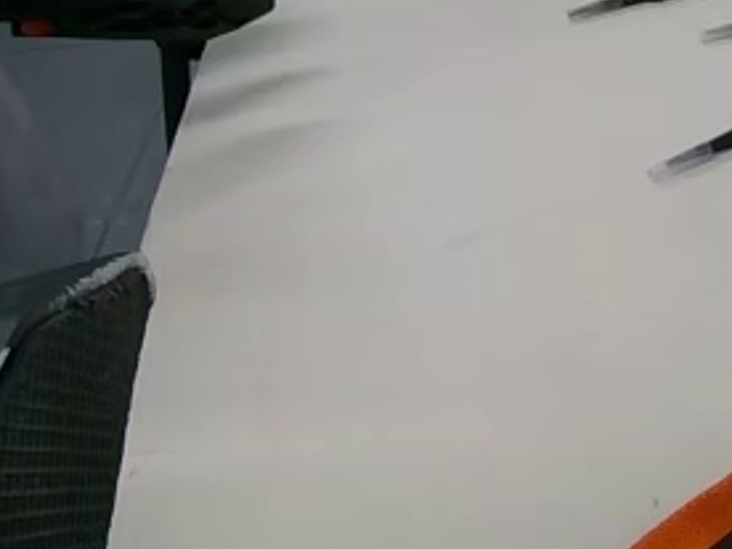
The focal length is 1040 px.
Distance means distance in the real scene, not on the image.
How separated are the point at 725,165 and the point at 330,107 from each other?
0.155m

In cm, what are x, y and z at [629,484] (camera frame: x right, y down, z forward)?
(6.9, 5.5, 27.6)

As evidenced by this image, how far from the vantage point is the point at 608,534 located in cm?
26.9

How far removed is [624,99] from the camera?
37.9cm

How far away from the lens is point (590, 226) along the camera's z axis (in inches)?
13.39

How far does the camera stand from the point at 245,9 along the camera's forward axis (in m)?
0.420

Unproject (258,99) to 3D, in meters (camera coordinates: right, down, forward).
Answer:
(-0.044, -0.072, 0.428)

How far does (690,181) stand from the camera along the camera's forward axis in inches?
13.57

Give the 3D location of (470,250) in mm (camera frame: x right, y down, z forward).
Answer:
(35, -8, 344)

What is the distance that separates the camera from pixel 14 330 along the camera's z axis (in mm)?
74

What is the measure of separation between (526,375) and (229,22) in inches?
7.91

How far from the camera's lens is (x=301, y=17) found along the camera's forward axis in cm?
46.3

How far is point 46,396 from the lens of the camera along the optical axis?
7.6 centimetres

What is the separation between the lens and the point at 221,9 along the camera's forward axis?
0.413m
